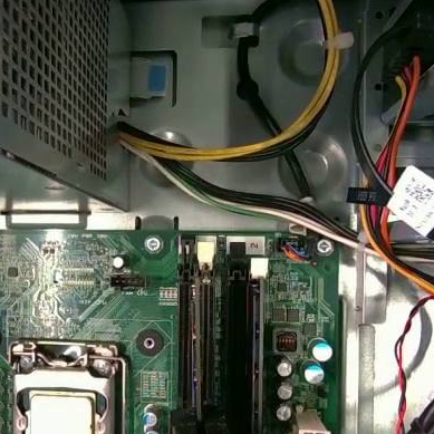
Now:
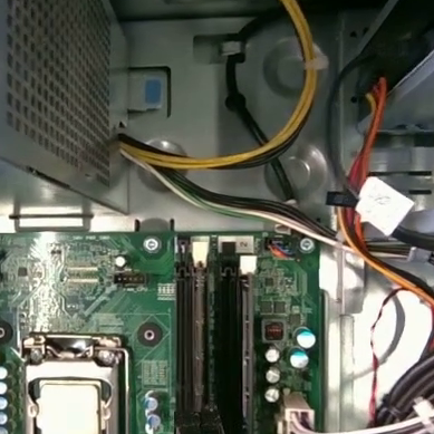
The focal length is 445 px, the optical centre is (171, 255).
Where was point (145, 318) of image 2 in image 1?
[145, 325]
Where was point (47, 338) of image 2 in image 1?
[38, 345]
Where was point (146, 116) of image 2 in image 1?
[150, 105]
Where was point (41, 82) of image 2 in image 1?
[18, 48]
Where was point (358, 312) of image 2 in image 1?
[380, 322]
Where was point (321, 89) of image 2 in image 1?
[342, 76]
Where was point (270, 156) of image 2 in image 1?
[285, 148]
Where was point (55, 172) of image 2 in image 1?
[38, 158]
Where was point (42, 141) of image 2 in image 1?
[18, 118]
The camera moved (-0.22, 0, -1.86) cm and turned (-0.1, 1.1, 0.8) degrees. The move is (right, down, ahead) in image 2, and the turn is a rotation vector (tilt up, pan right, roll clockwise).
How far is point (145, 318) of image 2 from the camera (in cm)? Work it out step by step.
Same point in image 1: (145, 325)
Lens distortion: small
With the camera's turn undone = (145, 325) rotated by (0.1, -1.1, -0.8) degrees = (137, 325)
Parallax in x = 137 - 145 = -8 px, too small to triangulate
Depth ≈ 21.3 cm
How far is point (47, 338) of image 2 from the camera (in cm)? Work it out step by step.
Same point in image 1: (38, 345)
Lens distortion: small
With the camera's turn undone = (38, 345) rotated by (0.1, -1.1, -0.8) degrees = (30, 347)
Parallax in x = 30 - 47 = -17 px
Pixels from centre = 30 - 171 = -141 px
Depth = (focal length × move right - pixels from centre × move ahead) / parallax = (445 × (-0.22) - (-141) × (-1.86)) / (-17) = (-97.9 - 262.26) / (-17) = -360.16 / (-17) = 21.2 cm
